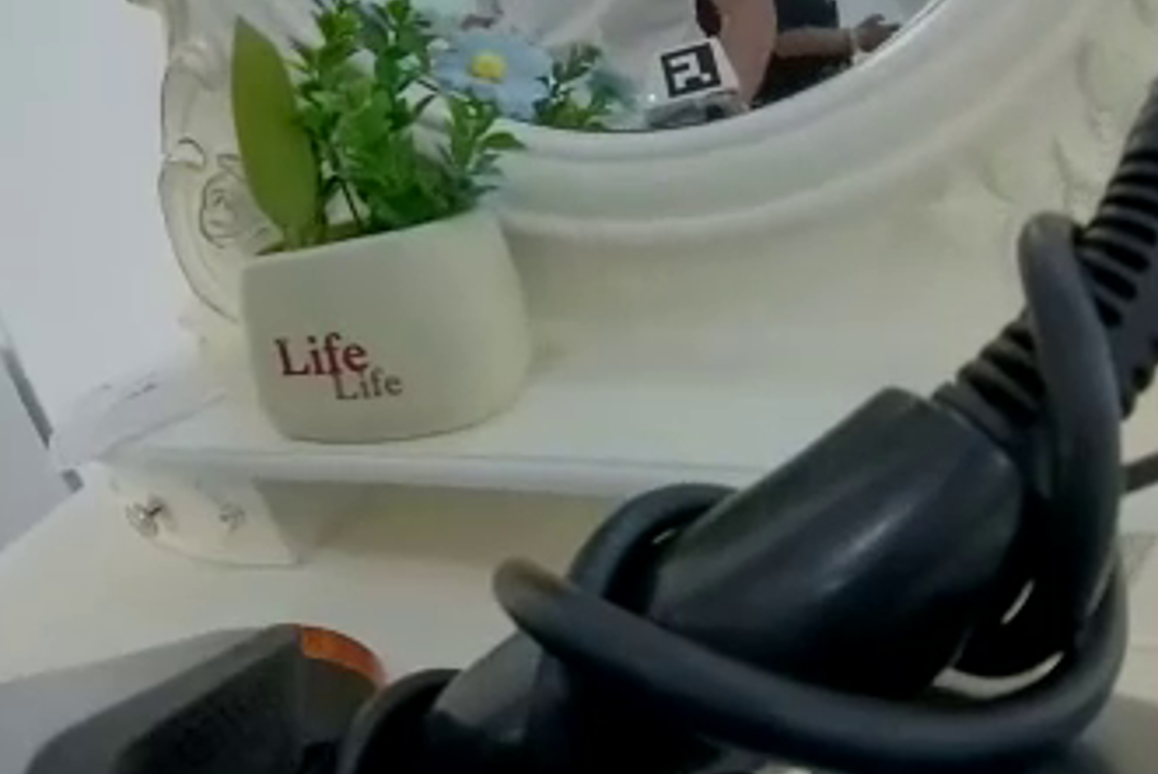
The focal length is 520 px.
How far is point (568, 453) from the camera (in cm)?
18.1
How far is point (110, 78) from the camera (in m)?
0.285
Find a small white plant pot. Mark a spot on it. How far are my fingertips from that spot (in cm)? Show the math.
Where the fingertips would meet: pixel (511, 623), depth: about 10.7 cm
Small white plant pot: pixel (383, 337), depth: about 18.2 cm
Ahead = object depth - fingertip depth = 18.2 - 10.7 = 7.5 cm
Right of the fingertips: about -5.0 cm
Down from the fingertips: about -6.7 cm
Total distance = sqrt(ahead^2 + right^2 + down^2) = sqrt(7.5^2 + (-5.0)^2 + (-6.7)^2) = 11.2 cm
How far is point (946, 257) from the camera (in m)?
0.198
